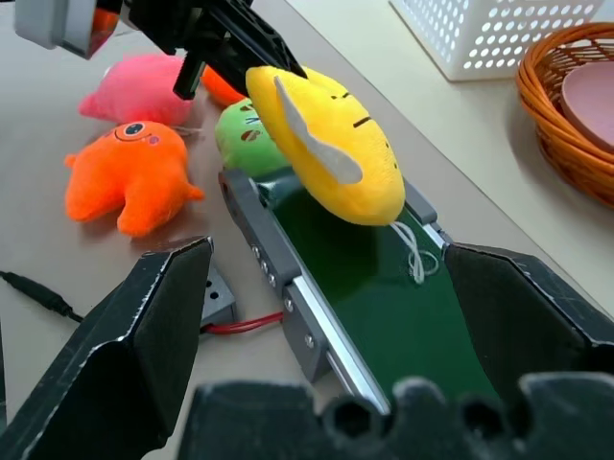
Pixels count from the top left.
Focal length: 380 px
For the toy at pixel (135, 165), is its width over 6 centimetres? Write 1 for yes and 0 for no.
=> 1
